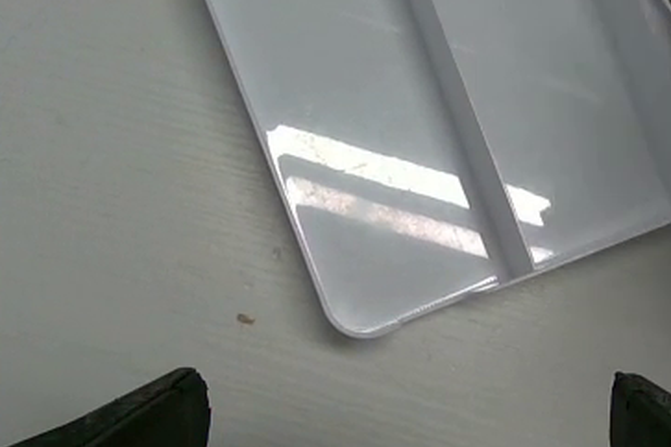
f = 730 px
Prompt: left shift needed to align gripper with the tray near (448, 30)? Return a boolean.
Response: false

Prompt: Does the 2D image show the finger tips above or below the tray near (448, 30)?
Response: In the 2D image, the finger tips are below the tray near (448, 30).

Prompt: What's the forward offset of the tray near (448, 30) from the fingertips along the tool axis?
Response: 20.3 centimeters ahead.

